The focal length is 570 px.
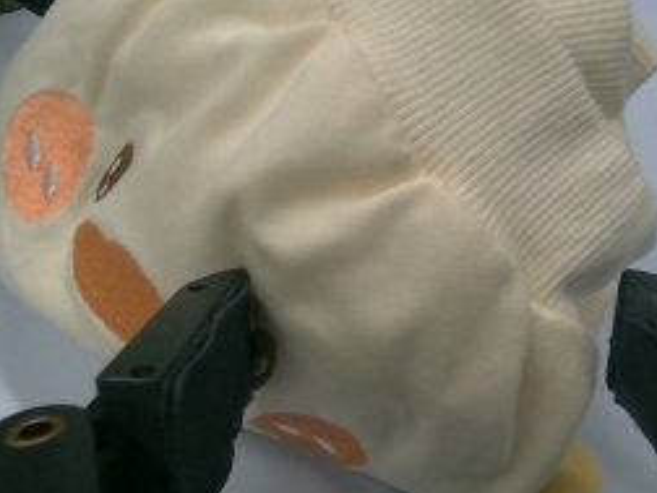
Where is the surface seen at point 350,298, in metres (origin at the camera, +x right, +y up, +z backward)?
(0.004, -0.009, -0.096)

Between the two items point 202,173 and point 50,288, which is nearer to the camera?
point 202,173

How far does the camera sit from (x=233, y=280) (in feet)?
0.28

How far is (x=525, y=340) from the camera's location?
0.307 ft

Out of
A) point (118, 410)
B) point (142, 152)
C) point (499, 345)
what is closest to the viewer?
point (118, 410)

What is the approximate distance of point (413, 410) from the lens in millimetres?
100

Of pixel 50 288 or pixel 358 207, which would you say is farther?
pixel 50 288

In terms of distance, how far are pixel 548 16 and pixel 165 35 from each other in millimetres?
70

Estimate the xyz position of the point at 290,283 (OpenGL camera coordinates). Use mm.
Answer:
(-6, -6, -98)

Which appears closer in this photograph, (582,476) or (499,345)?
(499,345)

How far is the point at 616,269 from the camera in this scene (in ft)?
0.28

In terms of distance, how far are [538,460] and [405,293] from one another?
4.2 cm

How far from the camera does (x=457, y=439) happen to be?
9.9 cm

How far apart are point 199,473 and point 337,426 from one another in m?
0.04

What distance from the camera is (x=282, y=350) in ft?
0.29

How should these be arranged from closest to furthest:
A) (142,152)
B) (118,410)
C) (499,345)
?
(118,410), (499,345), (142,152)

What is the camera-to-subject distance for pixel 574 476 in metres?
0.12

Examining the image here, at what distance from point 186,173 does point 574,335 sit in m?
0.07

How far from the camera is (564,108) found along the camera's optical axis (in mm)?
97

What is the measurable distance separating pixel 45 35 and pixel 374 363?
10.4cm

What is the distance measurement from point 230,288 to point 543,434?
0.06 metres

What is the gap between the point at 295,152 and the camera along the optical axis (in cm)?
9.6

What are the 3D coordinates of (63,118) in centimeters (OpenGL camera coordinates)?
(-5.7, 2.8, -13.1)
